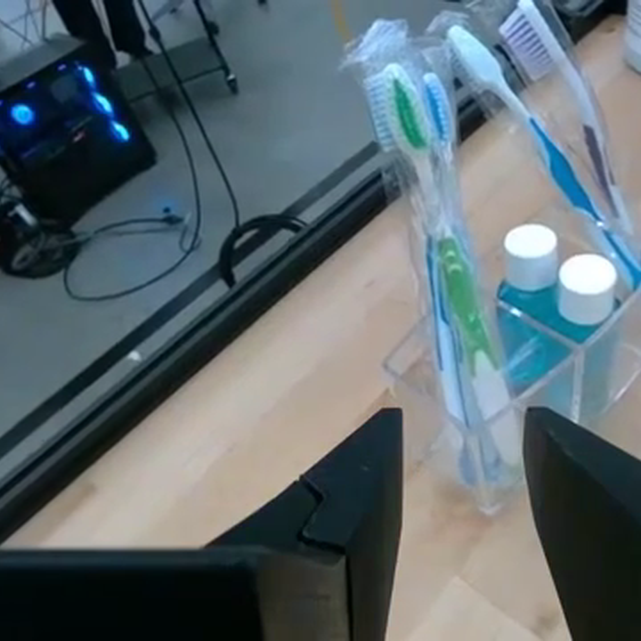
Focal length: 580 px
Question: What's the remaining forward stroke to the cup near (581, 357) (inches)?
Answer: 4.7 inches

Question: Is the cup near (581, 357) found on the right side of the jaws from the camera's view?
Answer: yes

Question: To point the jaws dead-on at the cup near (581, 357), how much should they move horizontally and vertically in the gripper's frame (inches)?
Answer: right 2.4 inches, down 1.4 inches

